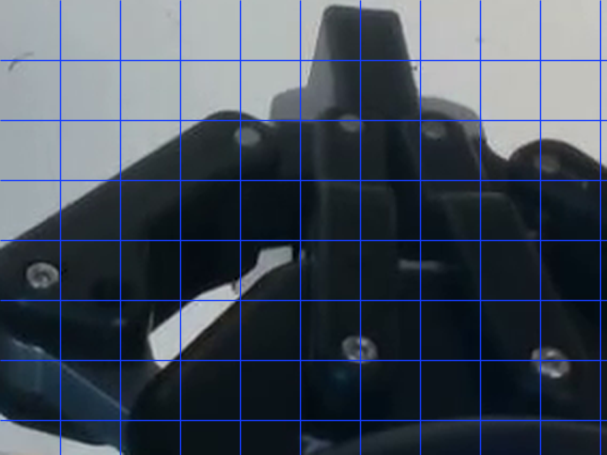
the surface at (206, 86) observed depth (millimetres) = 651
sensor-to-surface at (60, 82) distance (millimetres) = 645
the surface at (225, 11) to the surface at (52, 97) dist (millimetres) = 101
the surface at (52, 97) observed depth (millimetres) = 651
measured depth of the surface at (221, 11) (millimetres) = 624
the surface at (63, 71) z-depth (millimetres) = 641
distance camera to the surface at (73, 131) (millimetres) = 666
